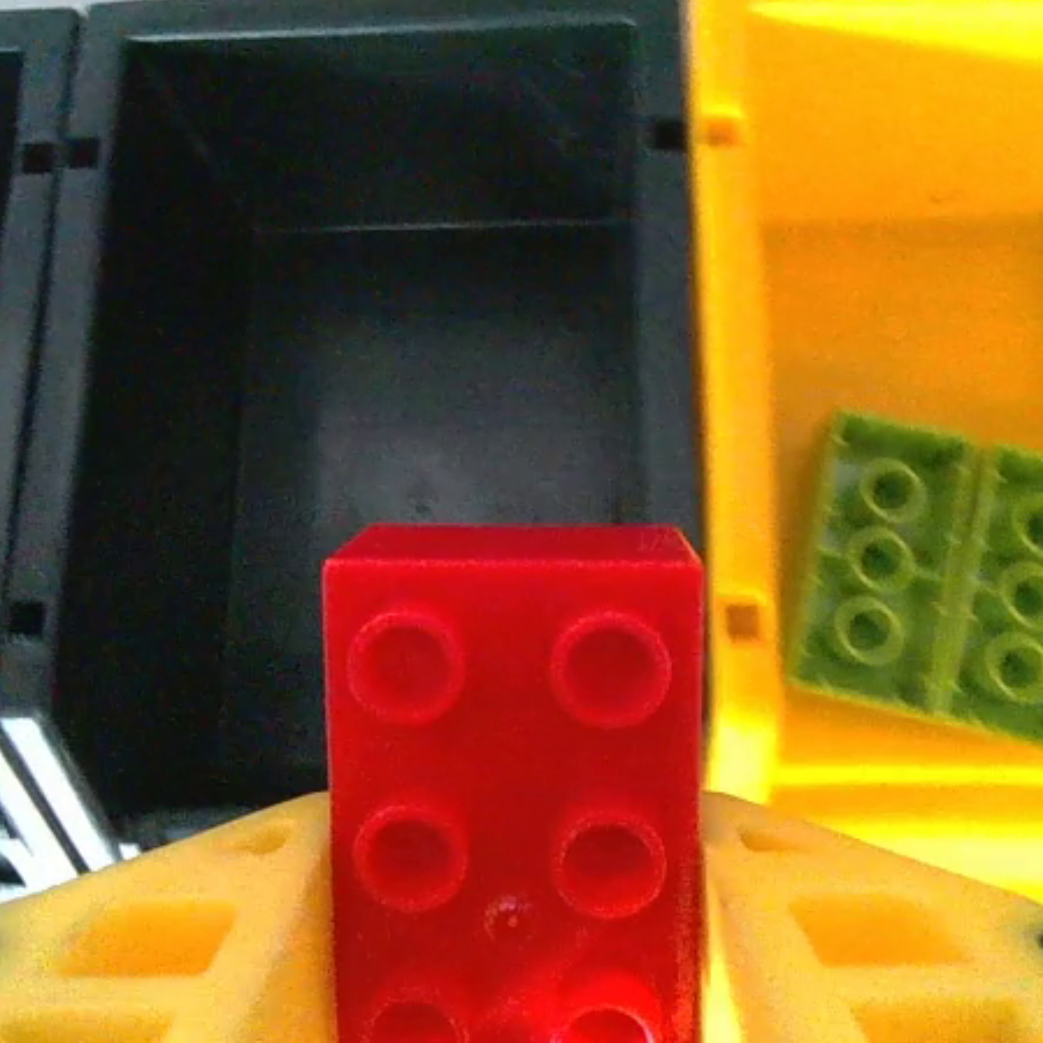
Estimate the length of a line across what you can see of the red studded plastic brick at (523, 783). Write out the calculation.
Actual size ~ 3.1 cm
Edges: (331, 783), (700, 783)
Size in the image = 700 - 331 = 369 px
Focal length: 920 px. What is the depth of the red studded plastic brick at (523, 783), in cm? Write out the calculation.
Distance = focal length * actual size / size in the image = 920 * 3.1 / 369 = 7.7 cm
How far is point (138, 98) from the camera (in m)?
0.184
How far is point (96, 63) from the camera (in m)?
0.179
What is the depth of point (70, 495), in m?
0.161
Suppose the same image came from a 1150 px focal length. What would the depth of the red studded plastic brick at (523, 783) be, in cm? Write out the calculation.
Distance = focal length * actual size / size in the image = 1150 * 3.1 / 369 = 9.7 cm
